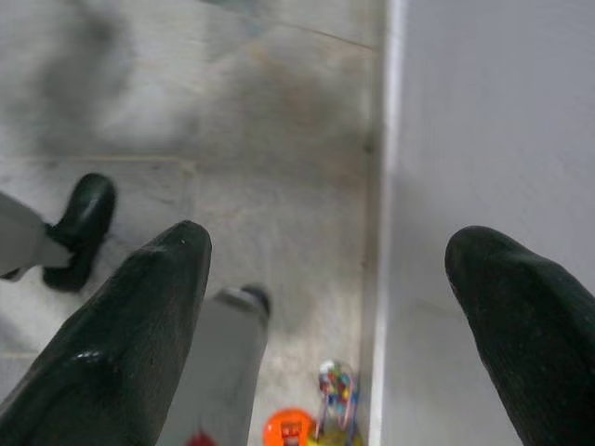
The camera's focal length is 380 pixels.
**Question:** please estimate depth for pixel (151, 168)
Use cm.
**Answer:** 62.3

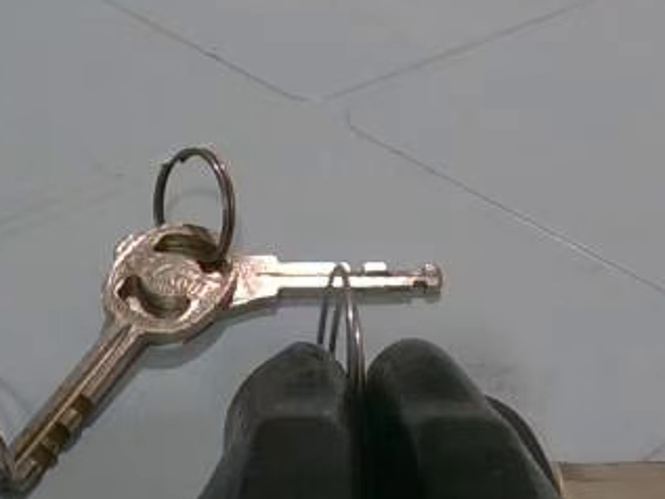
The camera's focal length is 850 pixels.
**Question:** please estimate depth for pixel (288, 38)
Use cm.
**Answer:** 21.6

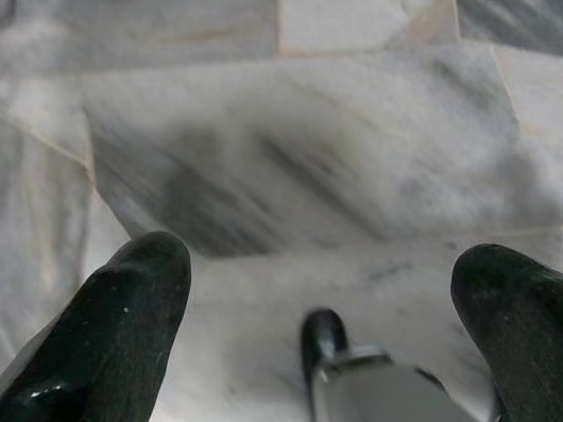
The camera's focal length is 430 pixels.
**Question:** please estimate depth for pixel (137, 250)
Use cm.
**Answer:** 8.8

